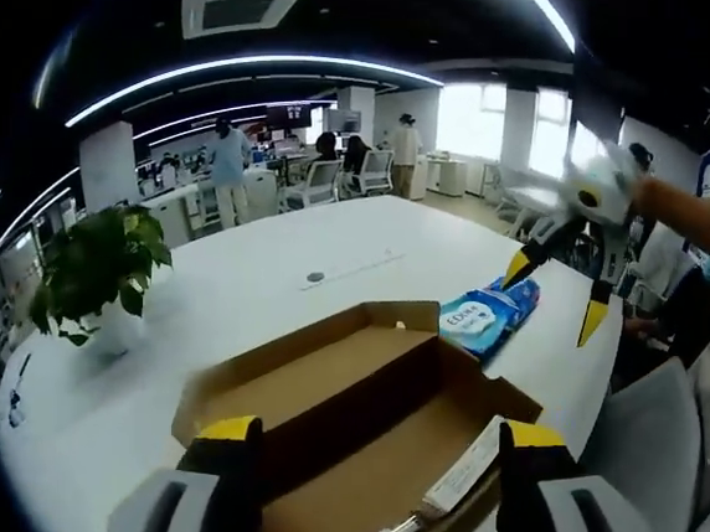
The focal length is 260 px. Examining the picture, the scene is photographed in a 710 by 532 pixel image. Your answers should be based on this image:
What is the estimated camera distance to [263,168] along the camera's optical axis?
121.66 inches

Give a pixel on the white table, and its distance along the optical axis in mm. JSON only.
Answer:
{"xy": [258, 289], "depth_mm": 554}

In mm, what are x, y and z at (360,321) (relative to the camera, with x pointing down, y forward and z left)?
(89, 410, -8)

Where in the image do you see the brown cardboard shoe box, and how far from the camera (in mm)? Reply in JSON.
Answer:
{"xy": [344, 367], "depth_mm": 276}

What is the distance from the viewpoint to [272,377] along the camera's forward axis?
30.7 cm

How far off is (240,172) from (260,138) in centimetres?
375.1

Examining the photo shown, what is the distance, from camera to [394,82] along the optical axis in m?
4.617

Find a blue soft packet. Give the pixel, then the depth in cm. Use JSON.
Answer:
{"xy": [492, 315], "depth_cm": 38.1}

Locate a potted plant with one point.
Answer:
(98,272)

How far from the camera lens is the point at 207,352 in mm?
385

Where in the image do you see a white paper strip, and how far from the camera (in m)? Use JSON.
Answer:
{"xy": [464, 466], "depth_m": 0.162}

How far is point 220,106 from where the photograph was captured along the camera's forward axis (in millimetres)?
4482

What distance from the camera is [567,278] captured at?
22.74 inches

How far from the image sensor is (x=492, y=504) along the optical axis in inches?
6.17

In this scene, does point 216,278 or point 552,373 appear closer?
point 552,373

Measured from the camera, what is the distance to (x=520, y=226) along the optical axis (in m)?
2.007

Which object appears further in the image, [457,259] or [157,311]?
[457,259]

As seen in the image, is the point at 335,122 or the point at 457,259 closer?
the point at 457,259

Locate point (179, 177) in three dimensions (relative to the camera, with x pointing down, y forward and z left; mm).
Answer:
(-1785, 3973, 3360)

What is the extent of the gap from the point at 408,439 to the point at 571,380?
0.295 meters

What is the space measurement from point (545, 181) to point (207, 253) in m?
4.410

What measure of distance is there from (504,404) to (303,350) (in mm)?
276
